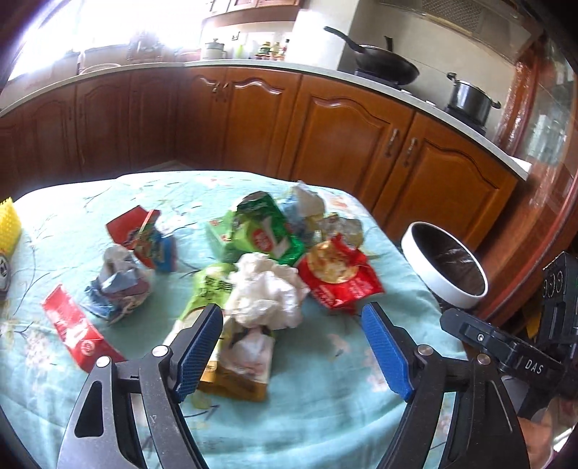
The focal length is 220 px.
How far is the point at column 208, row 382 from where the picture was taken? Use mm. Estimated at 130 mm.
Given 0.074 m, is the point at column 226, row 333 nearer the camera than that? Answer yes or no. No
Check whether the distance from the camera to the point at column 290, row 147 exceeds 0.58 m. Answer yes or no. Yes
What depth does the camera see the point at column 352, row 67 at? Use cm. Depth: 86.8 cm.
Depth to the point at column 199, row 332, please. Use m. 0.082 m from the camera.
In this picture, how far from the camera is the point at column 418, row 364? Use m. It's 0.062 m away.
